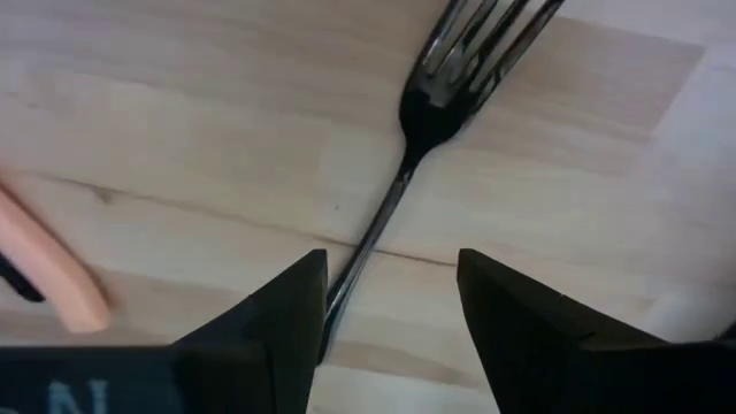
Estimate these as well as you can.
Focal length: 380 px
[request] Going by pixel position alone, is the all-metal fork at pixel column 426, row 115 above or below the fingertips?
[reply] above
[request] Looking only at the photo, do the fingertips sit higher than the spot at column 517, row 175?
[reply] no
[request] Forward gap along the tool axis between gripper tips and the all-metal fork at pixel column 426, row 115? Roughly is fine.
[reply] 3 centimeters
